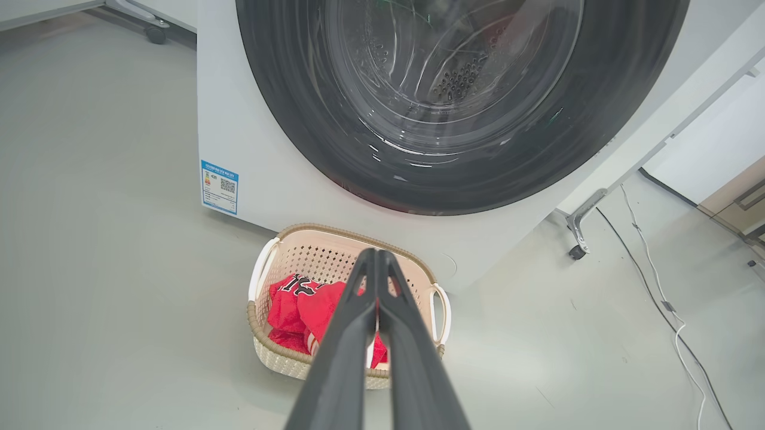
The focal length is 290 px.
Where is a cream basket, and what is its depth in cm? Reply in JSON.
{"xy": [314, 249], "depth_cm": 50.1}
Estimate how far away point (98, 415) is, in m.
0.321
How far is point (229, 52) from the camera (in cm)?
36.6
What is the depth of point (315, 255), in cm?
51.1
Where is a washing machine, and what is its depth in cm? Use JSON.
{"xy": [410, 118], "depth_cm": 43.9}
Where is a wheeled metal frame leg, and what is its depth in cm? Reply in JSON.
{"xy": [580, 249], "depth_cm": 104.8}
